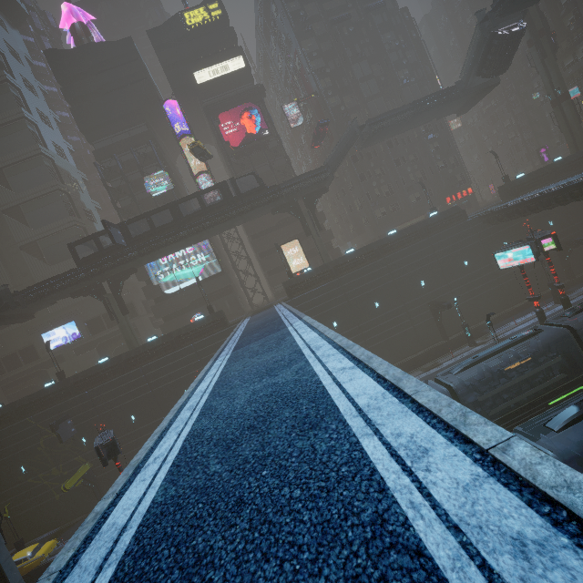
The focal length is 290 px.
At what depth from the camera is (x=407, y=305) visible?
3444cm

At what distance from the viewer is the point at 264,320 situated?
69.5ft

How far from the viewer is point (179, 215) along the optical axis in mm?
32562

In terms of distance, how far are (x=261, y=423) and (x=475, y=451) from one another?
10.3 ft

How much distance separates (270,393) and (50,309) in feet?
176

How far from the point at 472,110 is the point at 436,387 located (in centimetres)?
8774

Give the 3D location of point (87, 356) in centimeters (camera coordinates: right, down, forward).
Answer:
(-3174, 1015, 4544)

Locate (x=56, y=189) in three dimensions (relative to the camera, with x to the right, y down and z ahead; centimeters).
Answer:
(-3631, -1586, 4512)

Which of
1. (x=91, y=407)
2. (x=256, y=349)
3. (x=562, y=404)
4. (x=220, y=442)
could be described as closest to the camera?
(x=220, y=442)

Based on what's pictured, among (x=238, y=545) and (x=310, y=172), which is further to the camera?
(x=310, y=172)

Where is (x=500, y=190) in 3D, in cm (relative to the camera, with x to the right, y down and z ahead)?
(2701, -1300, 3766)

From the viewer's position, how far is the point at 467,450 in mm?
2516

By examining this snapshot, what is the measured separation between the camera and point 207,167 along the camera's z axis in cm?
4291

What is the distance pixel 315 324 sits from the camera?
10.8 meters

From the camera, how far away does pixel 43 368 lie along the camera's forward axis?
4494 centimetres

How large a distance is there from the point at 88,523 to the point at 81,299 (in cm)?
5121

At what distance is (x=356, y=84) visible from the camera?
145 feet

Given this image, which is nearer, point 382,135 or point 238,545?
point 238,545

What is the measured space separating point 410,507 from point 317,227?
36359mm

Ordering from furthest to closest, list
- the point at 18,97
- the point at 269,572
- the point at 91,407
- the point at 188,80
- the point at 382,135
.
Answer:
the point at 18,97 > the point at 188,80 > the point at 382,135 > the point at 91,407 > the point at 269,572

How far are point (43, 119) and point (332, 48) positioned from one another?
50.2m

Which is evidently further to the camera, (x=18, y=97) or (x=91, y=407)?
(x=18, y=97)

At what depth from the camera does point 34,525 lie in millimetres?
30891
